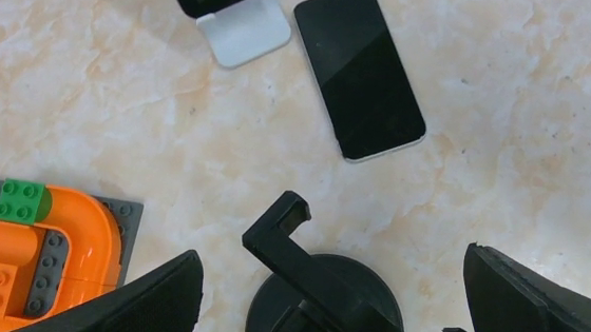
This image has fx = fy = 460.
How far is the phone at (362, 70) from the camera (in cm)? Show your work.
Physical size: about 6.9 cm
Edge pixels: (319, 86), (398, 58)
Apparent size = sqrt((398 - 319)^2 + (86 - 58)^2) = 84 px
Distance from the camera = focal length * physical size / apparent size = 460 * 6.9 / 84 = 37.8 cm
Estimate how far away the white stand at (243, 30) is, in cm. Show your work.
Physical size: about 6.6 cm
Edge pixels: (210, 45), (282, 13)
Apparent size = sqrt((282 - 210)^2 + (45 - 13)^2) = 79 px
Distance from the camera = focal length * physical size / apparent size = 460 * 6.6 / 79 = 38.4 cm
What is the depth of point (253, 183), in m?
0.359
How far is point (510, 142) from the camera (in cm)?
35.9
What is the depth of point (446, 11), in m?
0.386
